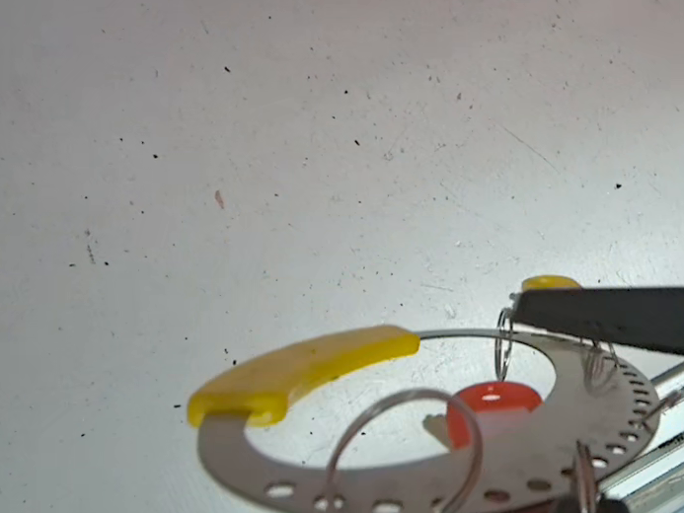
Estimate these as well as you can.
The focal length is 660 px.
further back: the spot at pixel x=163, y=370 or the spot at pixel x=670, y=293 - The spot at pixel x=163, y=370.
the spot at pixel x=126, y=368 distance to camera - 45 centimeters.
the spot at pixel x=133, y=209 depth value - 43 centimeters.
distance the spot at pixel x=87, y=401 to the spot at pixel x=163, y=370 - 4 centimeters.
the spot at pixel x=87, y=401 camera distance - 45 centimeters.
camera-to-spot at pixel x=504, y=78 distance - 41 centimeters.
